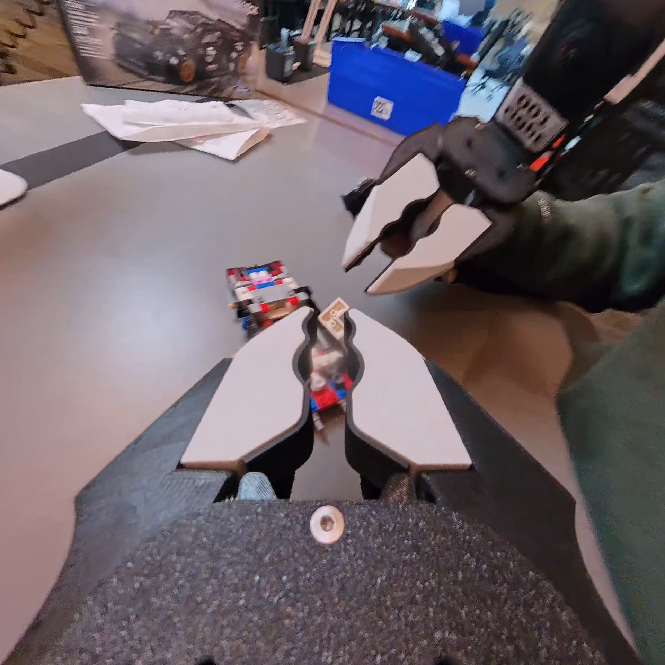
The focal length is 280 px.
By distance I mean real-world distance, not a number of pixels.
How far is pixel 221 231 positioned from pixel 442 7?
6.340 meters

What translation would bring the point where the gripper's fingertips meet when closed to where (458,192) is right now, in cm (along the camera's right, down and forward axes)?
(8.8, -8.8, 5.0)

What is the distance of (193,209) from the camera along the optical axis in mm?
298

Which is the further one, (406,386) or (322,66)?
(322,66)

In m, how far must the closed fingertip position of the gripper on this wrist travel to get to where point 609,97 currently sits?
1.663

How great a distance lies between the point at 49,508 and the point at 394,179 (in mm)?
255

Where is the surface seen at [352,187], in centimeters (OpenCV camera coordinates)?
(3.0, -21.9, 42.1)

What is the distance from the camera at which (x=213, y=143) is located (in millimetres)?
380

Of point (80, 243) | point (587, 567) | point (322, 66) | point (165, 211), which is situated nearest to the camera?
point (587, 567)

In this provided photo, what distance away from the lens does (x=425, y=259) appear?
16.7cm

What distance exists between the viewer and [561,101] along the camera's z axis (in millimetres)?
153

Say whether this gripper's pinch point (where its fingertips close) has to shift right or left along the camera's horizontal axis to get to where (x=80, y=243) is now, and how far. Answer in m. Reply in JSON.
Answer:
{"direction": "left", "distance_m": 0.211}

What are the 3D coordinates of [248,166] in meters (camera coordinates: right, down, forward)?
(-0.116, -0.229, 0.384)

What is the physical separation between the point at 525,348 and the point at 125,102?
617mm

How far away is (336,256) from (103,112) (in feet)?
1.212

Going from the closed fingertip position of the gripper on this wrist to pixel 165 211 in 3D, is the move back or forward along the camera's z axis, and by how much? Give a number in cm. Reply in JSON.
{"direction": "forward", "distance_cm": 14.2}

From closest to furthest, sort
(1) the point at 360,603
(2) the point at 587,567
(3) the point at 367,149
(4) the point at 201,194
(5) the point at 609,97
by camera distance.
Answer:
(1) the point at 360,603, (2) the point at 587,567, (4) the point at 201,194, (3) the point at 367,149, (5) the point at 609,97

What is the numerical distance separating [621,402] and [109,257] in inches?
16.28

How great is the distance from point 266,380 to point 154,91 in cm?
61.3

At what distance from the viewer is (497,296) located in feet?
1.112

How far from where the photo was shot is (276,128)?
485 millimetres

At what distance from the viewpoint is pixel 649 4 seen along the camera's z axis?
111mm

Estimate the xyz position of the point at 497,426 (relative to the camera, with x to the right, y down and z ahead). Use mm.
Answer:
(43, 24, 72)

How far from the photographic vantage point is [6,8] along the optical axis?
2.459 m

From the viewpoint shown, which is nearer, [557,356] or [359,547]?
[359,547]

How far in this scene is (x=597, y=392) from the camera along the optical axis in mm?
221

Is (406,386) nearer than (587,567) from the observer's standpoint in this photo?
Yes
